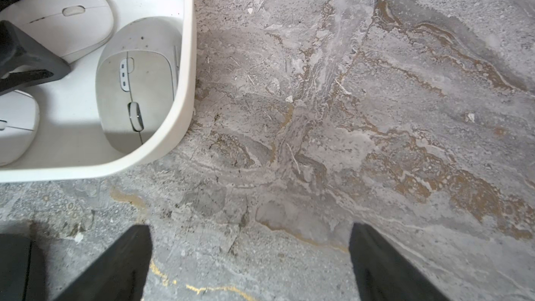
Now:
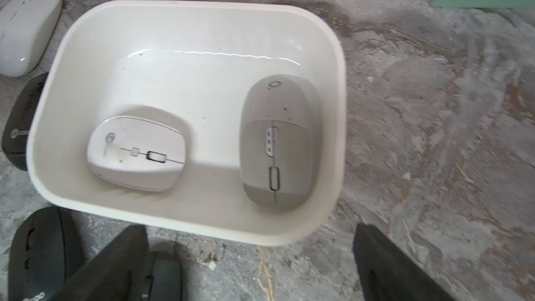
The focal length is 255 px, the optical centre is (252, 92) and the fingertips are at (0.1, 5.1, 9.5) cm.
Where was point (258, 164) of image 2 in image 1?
[116, 104]
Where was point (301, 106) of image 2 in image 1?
[161, 34]
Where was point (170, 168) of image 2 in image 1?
[12, 134]
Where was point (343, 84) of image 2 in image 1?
out of view
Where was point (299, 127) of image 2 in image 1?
[157, 54]
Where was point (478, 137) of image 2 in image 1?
[353, 51]
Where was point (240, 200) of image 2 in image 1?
[105, 153]
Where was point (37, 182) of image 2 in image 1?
out of view
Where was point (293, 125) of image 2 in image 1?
[150, 52]
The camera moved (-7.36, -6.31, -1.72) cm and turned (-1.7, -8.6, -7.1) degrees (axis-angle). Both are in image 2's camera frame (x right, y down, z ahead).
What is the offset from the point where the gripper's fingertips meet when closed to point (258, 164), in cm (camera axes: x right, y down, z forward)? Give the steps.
Match in image 1: (116, 104)
Lens distortion: small
Without the rotation = (116, 104) rotated by (1.7, 8.6, 7.1) degrees = (162, 82)
Disparity in x = 162 - 258 = -96 px
Pixels from centre = 162 - 252 = -90 px
Depth = (focal length · move right - pixels from centre · move ahead) / disparity = (255 · (-7.36) - (-90) · (-1.72)) / (-96) = (-1876.8 - 154.8) / (-96) = -2031.6 / (-96) = 21.2 cm
Right of the camera ≈ 0.5 cm
Down from the camera ≈ 5.6 cm
Offset = (right, down, depth) - fingertips = (0.5, 5.6, 21.2) - (0.1, 5.1, 9.5) = (0.4, 0.5, 11.7) cm
Between the fingers? no
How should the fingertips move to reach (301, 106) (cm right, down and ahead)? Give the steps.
Match in image 1: (161, 34)
Lens distortion: small
Without the rotation = (161, 34) rotated by (1.7, 8.6, 7.1) degrees = (210, 20)
Disparity in x = 210 - 301 = -91 px
Pixels from centre = 210 - 252 = -42 px
Depth = (focal length · move right - pixels from centre · move ahead) / disparity = (255 · (-7.36) - (-42) · (-1.72)) / (-91) = (-1876.8 - 72.24) / (-91) = -1949.04 / (-91) = 21.4 cm
Right of the camera = (x - centre x) · depth / focal length = (301 - 252) · 21.4 / 255 = 4.1 cm
Down from the camera = (y - centre y) · depth / focal length = (106 - 92) · 21.4 / 255 = 1.2 cm
Offset = (right, down, depth) - fingertips = (4.1, 1.2, 21.4) - (0.1, 5.1, 9.5) = (4.0, -3.9, 11.9) cm
Between the fingers? no
